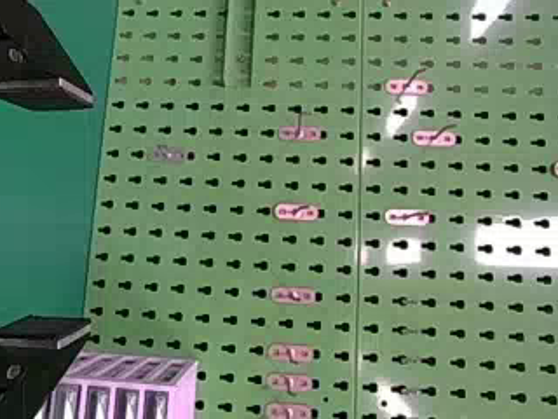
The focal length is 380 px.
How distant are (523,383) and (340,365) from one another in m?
0.31

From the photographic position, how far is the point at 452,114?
74.6 centimetres

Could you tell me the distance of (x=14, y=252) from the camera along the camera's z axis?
490 mm

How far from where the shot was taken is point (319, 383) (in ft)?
2.16

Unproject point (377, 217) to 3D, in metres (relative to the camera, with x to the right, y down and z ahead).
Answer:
(0.186, 0.015, 0.725)

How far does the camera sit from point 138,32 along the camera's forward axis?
748 millimetres

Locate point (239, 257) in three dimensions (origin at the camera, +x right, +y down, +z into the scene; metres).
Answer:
(-0.073, 0.088, 0.688)

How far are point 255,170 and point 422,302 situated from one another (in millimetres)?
393

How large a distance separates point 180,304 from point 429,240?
46.7 cm

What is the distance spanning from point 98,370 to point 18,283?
0.18 m

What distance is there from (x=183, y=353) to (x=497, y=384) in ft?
1.80

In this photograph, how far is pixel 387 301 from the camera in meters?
0.68

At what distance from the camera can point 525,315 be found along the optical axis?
67.6 centimetres

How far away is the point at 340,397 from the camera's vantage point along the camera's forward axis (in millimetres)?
657

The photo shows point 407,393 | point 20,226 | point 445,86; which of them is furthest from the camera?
point 445,86

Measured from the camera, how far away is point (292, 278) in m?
0.68

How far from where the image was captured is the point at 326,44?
0.74 m

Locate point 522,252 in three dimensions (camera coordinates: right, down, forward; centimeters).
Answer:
(43.2, 7.6, 69.0)

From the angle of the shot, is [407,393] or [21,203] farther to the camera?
[407,393]

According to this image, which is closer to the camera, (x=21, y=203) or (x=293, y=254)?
(x=21, y=203)

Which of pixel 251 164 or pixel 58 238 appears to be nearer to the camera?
pixel 58 238

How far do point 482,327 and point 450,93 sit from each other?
42.9 cm

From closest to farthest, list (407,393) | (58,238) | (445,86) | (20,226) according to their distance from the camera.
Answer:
1. (20,226)
2. (58,238)
3. (407,393)
4. (445,86)
